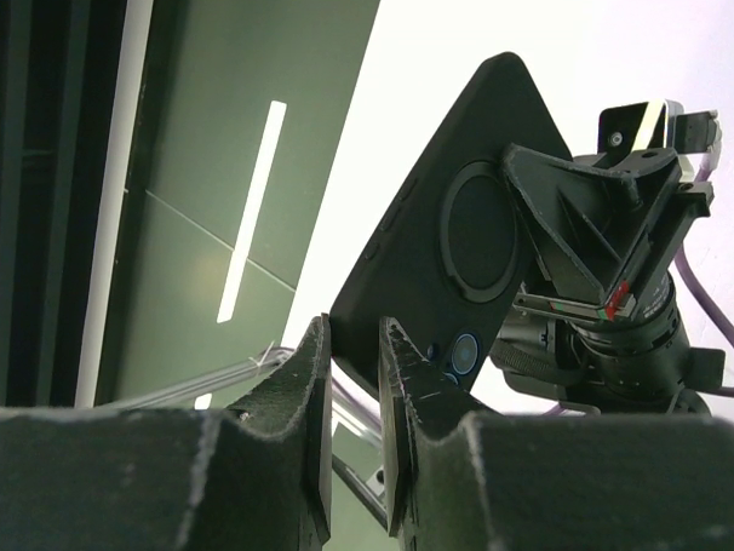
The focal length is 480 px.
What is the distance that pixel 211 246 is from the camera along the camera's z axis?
73.13 inches

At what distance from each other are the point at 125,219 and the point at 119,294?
39.6 centimetres

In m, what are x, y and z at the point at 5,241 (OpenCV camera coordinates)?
(-1.743, -0.163, 2.251)

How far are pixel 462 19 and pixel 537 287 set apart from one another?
55.2cm

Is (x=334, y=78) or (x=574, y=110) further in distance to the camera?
(x=334, y=78)

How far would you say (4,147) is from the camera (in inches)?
83.57

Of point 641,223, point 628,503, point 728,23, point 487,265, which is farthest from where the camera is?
point 728,23

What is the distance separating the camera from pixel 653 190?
24.0 cm

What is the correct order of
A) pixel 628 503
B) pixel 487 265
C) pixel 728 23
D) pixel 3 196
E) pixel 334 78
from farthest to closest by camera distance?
pixel 3 196
pixel 334 78
pixel 728 23
pixel 487 265
pixel 628 503

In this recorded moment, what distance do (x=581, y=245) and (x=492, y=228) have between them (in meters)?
0.06

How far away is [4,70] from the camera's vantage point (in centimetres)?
203.9

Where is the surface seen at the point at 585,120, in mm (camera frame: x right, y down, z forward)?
(287, -203, 617)

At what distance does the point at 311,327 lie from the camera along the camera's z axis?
0.437 ft

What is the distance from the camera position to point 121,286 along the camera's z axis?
2.30m

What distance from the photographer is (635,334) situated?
0.884 ft

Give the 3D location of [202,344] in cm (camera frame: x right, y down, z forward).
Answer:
(-69.6, 29.3, 200.1)

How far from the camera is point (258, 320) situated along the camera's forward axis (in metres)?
1.78

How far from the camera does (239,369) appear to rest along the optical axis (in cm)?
95.4

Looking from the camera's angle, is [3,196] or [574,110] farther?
[3,196]

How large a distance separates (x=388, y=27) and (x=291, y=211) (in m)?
0.96

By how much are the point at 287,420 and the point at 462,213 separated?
0.12m

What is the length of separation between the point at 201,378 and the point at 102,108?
1.74 m

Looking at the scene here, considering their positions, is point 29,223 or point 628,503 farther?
point 29,223
